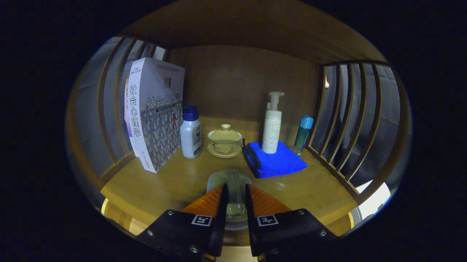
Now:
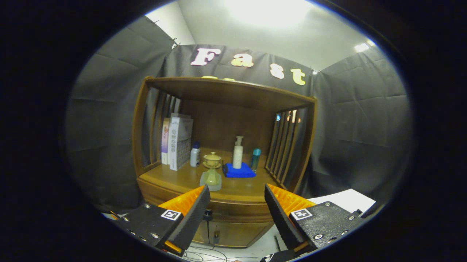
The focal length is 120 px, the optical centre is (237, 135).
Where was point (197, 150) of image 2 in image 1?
[192, 125]
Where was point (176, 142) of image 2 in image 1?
[139, 112]
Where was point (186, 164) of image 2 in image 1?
[176, 155]
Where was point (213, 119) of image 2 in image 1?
[222, 66]
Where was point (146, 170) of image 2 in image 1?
[107, 179]
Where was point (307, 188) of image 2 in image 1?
hidden
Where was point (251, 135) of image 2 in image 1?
[289, 95]
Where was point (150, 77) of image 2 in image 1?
out of view
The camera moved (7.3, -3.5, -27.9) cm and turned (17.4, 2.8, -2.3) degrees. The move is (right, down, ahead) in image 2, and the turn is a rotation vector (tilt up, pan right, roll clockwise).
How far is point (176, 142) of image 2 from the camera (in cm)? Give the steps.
Match in image 1: (139, 112)
Lens distortion: too large to triangulate
Estimated depth ≈ 41.4 cm
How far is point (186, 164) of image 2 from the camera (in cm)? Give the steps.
Match in image 1: (176, 155)
Lens distortion: too large to triangulate
Estimated depth ≈ 52.2 cm
